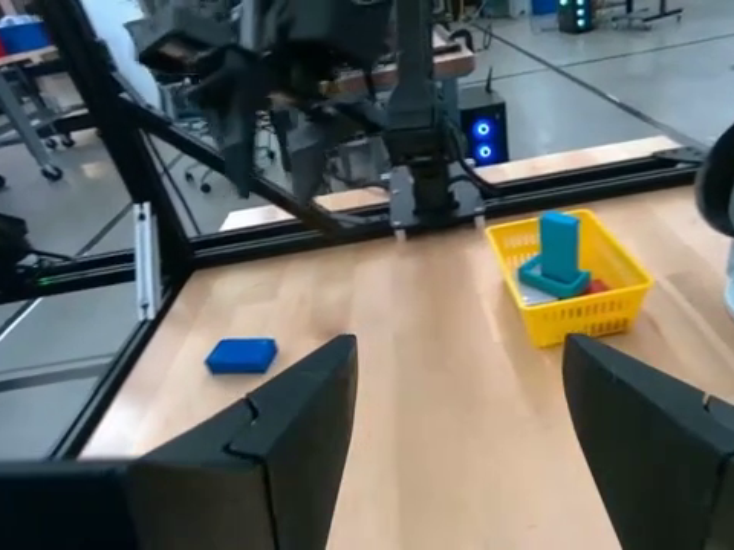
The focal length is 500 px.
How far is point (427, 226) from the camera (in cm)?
65.2
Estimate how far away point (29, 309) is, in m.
2.433
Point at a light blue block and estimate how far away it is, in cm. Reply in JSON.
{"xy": [558, 223], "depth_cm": 45.0}
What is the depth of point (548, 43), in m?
5.446
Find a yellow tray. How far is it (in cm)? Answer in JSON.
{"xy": [598, 313], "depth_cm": 42.0}
